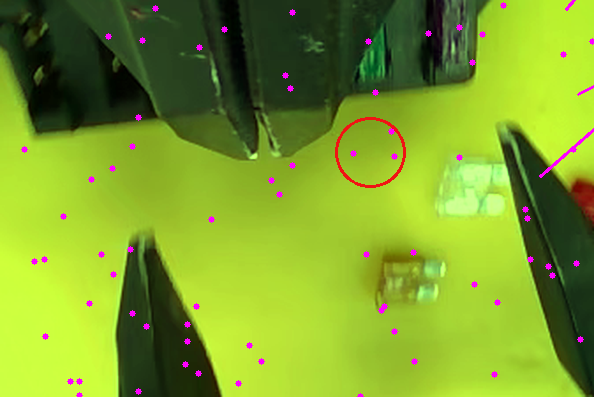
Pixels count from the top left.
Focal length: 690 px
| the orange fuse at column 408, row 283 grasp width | 0.018 metres |
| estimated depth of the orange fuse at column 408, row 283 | 0.195 metres |
